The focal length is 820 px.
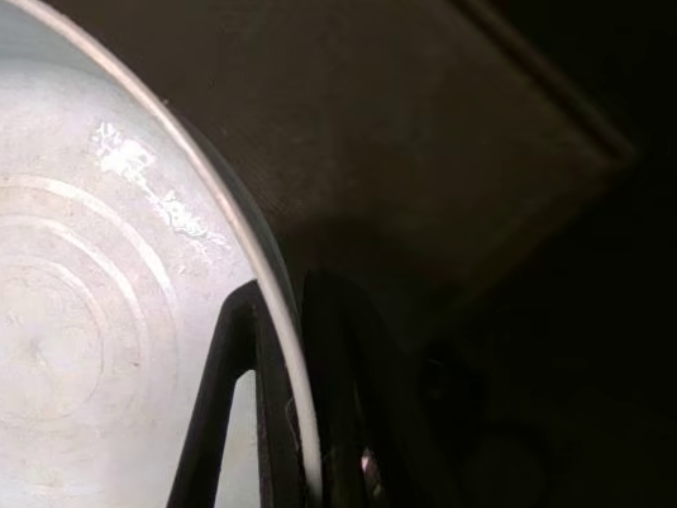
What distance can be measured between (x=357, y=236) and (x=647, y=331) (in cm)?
10.6

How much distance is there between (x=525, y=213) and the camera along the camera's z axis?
302 millimetres

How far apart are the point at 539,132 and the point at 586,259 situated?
48 mm

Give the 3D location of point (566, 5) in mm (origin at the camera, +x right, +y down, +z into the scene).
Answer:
(79, -87, 313)

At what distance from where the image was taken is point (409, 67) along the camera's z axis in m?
0.308

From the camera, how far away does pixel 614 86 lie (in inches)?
12.13

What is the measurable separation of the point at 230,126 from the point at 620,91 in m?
0.139

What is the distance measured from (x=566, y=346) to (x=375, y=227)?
0.080 meters

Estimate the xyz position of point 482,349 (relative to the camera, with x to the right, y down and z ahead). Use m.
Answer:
(0.051, 0.035, 0.304)

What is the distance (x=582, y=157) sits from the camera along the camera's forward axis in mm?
303

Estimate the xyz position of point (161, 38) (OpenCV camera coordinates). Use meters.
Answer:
(-0.069, -0.082, 0.314)

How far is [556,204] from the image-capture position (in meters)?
0.302

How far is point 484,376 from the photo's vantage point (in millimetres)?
302

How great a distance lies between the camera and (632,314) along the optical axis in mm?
300

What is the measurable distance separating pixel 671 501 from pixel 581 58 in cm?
15.8

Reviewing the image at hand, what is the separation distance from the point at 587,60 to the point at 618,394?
0.119 m

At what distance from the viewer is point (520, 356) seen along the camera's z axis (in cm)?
30.1

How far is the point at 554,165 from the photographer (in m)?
0.303
